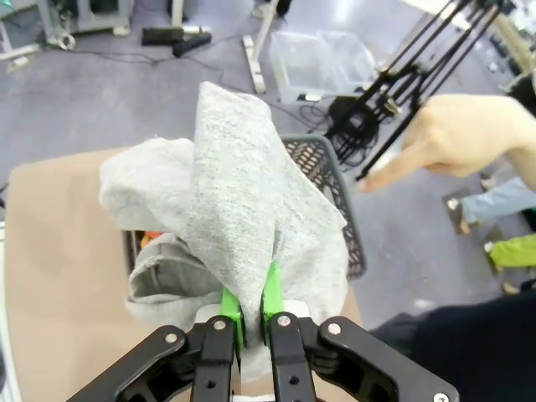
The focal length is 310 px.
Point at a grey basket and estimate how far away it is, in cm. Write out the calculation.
Location: (311, 152)
Opposite edges: (303, 135), (365, 265)
Apparent size = sqrt((365 - 303)^2 + (265 - 135)^2) = 144 px
Actual size: about 20.8 cm
Distance from the camera = focal length * actual size / apparent size = 310 * 20.8 / 144 = 44.8 cm
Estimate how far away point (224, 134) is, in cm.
11.7
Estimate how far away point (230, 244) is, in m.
0.11
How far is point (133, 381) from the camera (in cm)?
7.5
